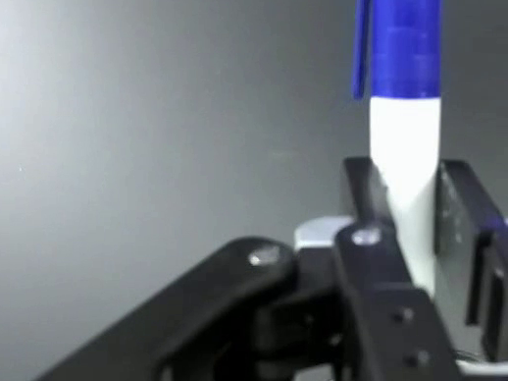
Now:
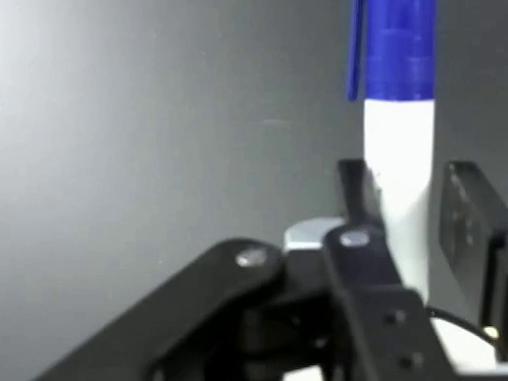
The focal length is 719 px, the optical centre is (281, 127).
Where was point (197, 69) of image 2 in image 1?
[200, 105]
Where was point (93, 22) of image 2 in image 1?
[95, 67]
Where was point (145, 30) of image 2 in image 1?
[146, 71]
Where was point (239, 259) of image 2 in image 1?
on the gripper
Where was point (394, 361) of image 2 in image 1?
on the gripper
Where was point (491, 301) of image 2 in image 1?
on the gripper
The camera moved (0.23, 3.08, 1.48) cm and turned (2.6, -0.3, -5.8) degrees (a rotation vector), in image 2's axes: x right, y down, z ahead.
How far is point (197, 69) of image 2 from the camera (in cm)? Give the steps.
In image 1: (200, 105)
Lens distortion: small
Without the rotation = (200, 105) rotated by (-2.6, 0.3, 5.8) degrees = (205, 130)
Shift in y = 130 - 69 = 61 px
Pixels from centre = 130 - 127 = 3 px
Depth = (focal length · move down - pixels from centre · move ahead) / shift = (719 · 3.08 - 3 · 1.48) / 61 = (2214.52 - 4.44) / 61 = 2210.08 / 61 = 36.2 cm
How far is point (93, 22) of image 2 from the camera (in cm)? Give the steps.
In image 1: (95, 67)
Lens distortion: small
Without the rotation = (95, 67) rotated by (-2.6, 0.3, 5.8) degrees = (105, 82)
Shift in y = 82 - 22 = 60 px
Pixels from centre = 82 - 127 = -45 px
Depth = (focal length · move down - pixels from centre · move ahead) / shift = (719 · 3.08 - (-45) · 1.48) / 60 = (2214.52 - (-66.6)) / 60 = 2281.12 / 60 = 38.0 cm
